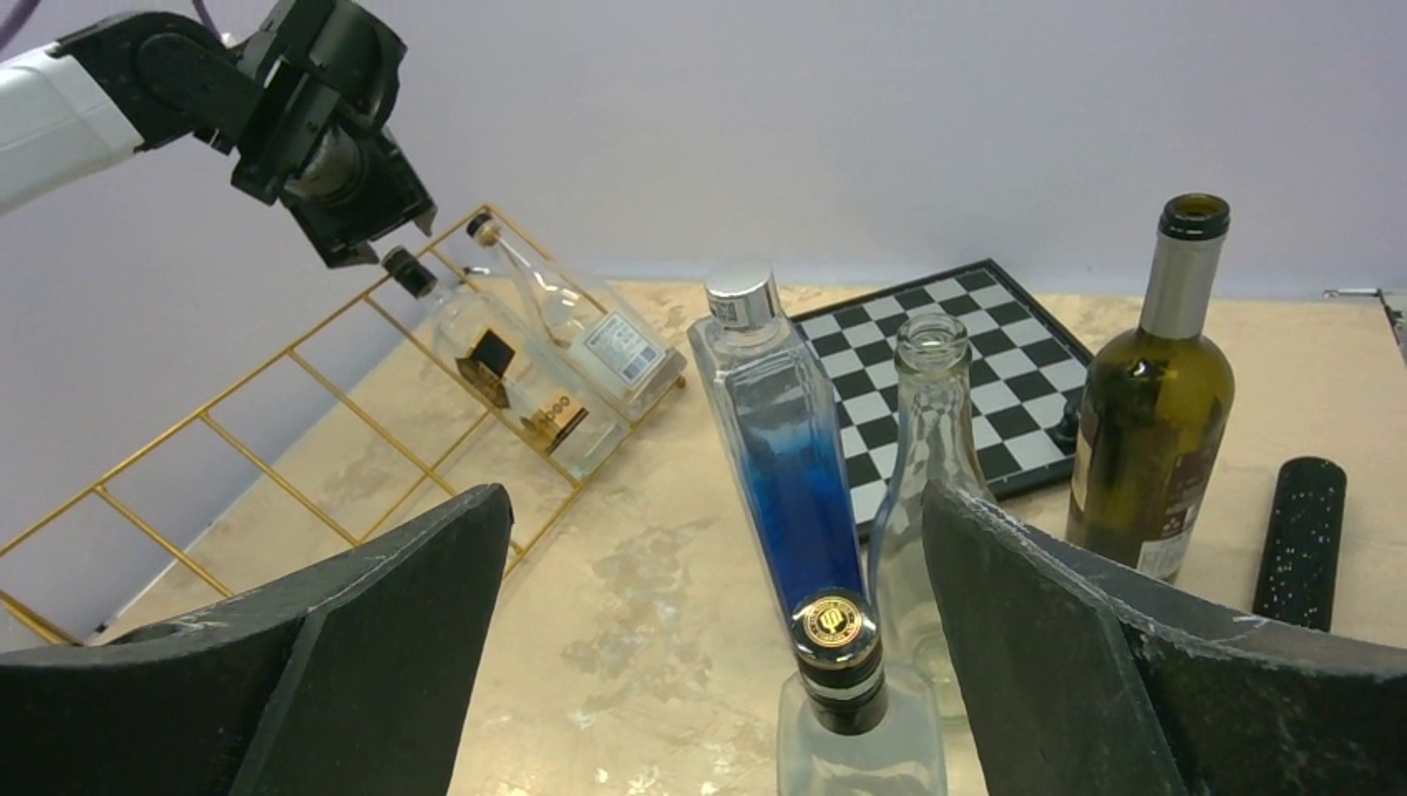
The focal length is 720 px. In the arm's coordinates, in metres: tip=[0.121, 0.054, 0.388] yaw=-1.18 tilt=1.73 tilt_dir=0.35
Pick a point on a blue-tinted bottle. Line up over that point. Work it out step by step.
Blue-tinted bottle: at (759, 368)
Going straight down, the gripper lands: below the image
Offset right in the image ≈ 0.001 m
Offset up in the image ≈ 0.190 m
Image right, in the arm's axes = (cos(yaw), sin(yaw)) = (cos(-1.18), sin(-1.18)) = (0.381, -0.925)
Image up, in the arm's axes = (-sin(yaw), cos(yaw)) = (0.925, 0.381)
Move = offset right * image right + offset up * image up = 0.001 * (0.381, -0.925) + 0.190 * (0.925, 0.381) = (0.176, 0.071) m
Target = tip + move = (0.121, 0.054) + (0.176, 0.071) = (0.297, 0.125) m
Distance to move = sqrt(0.176^2 + 0.071^2) = 0.190 m
Already lined up (within 0.02 m)? 0.190 >= 0.02, so no
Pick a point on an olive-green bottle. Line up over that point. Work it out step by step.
Olive-green bottle: at (1160, 385)
Going straight down, the gripper lands: below the image
Offset right in the image ≈ 0.205 m
Offset up in the image ≈ 0.207 m
Image right, in the arm's axes = (cos(yaw), sin(yaw)) = (cos(-1.18), sin(-1.18)) = (0.381, -0.925)
Image up, in the arm's axes = (-sin(yaw), cos(yaw)) = (0.925, 0.381)
Move = offset right * image right + offset up * image up = 0.205 * (0.381, -0.925) + 0.207 * (0.925, 0.381) = (0.270, -0.111) m
Target = tip + move = (0.121, 0.054) + (0.270, -0.111) = (0.391, -0.057) m
Distance to move = sqrt(0.270^2 + (-0.111)^2) = 0.292 m
Already lined up (within 0.02 m)? 0.292 >= 0.02, so no
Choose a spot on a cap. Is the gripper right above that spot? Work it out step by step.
Cap: at (745, 305)
Going straight down, the gripper lands: below the image
Offset right in the image ≈ 0.002 m
Offset up in the image ≈ 0.197 m
Image right, in the arm's axes = (cos(yaw), sin(yaw)) = (cos(-1.18), sin(-1.18)) = (0.381, -0.925)
Image up, in the arm's axes = (-sin(yaw), cos(yaw)) = (0.925, 0.381)
Move = offset right * image right + offset up * image up = 0.002 * (0.381, -0.925) + 0.197 * (0.925, 0.381) = (0.183, 0.073) m
Target = tip + move = (0.121, 0.054) + (0.183, 0.073) = (0.304, 0.127) m
Distance to move = sqrt(0.183^2 + 0.073^2) = 0.197 m
Lined up (within 0.02 m)? 0.197 >= 0.02, so no
